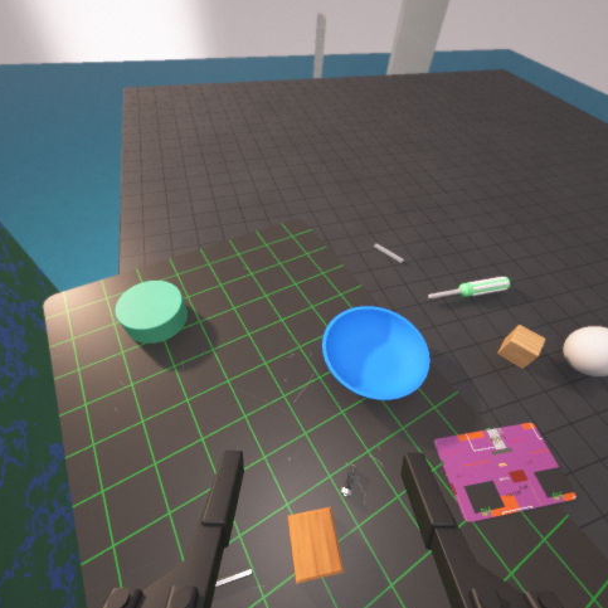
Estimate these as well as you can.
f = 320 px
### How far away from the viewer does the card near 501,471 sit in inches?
8.9 inches.

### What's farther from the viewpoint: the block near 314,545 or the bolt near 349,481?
The bolt.

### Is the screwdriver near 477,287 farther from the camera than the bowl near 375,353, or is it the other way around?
The screwdriver.

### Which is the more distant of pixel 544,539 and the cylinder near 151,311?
The cylinder near 151,311.

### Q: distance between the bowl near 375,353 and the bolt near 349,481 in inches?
4.2 inches.

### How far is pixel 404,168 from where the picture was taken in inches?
19.4 inches.

